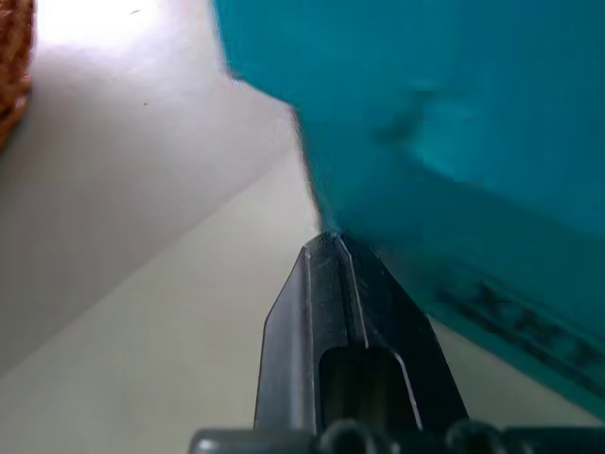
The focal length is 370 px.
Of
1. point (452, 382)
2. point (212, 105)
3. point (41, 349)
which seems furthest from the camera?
point (212, 105)

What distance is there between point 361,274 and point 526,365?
0.053 metres

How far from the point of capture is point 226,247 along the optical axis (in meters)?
0.130

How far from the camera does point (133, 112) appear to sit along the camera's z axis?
0.184 metres

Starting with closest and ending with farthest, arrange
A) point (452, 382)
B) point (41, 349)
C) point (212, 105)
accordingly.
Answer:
point (452, 382) → point (41, 349) → point (212, 105)

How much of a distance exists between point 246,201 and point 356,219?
0.218ft

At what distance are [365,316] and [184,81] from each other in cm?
17.3

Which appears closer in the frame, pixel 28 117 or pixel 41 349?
pixel 41 349

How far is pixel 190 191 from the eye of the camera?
0.484ft

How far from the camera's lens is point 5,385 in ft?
0.375

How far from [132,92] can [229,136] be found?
7.4 cm

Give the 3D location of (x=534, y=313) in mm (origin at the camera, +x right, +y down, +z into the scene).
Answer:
(44, 16, 69)

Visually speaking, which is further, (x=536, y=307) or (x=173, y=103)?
(x=173, y=103)

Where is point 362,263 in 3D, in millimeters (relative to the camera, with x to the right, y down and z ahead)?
(13, 7, 77)

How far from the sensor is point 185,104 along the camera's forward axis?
18.0 cm

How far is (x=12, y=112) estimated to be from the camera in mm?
187

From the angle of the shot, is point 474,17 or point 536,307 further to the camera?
point 536,307

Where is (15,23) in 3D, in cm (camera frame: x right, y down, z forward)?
(-13.8, -10.0, 17.7)

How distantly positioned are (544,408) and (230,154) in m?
0.133

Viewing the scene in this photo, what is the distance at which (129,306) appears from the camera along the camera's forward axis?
0.123m

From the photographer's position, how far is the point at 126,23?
23.9 cm

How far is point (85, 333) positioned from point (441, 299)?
0.361 ft

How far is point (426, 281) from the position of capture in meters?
0.087
